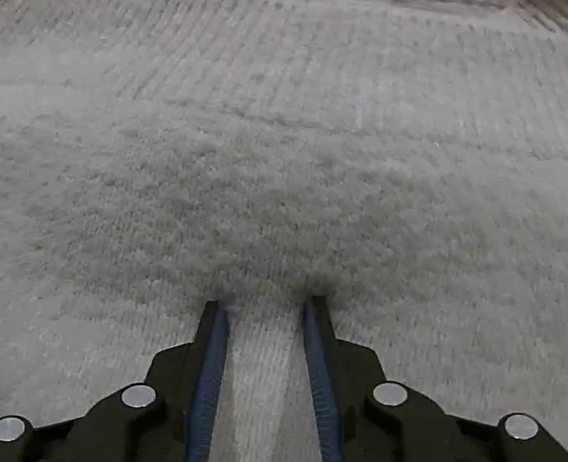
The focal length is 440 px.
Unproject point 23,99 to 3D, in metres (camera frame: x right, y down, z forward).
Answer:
(-0.098, -0.049, 0.139)

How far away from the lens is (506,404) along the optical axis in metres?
0.106

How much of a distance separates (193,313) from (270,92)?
0.240 feet

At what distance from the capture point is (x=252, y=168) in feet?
0.411

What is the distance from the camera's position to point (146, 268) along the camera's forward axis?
12.3 cm

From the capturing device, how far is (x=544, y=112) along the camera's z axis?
0.439ft

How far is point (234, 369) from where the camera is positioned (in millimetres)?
114

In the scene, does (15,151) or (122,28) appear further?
(122,28)

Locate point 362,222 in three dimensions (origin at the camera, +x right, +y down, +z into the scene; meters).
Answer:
(0.022, -0.002, 0.121)

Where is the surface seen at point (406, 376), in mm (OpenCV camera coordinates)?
(33, 40, 111)

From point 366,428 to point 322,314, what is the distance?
0.038 metres

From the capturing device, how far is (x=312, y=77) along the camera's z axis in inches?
5.48

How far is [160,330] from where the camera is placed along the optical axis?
119 mm

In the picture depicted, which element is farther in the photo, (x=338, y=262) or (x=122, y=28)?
(x=122, y=28)

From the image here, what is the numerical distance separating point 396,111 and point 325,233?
0.047 meters

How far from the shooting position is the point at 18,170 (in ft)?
0.424

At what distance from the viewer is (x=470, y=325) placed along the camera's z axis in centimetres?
11.4

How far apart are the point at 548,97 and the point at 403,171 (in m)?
0.073

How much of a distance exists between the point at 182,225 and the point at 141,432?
2.54 inches

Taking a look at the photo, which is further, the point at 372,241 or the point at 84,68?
the point at 84,68

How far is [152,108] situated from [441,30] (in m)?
0.110
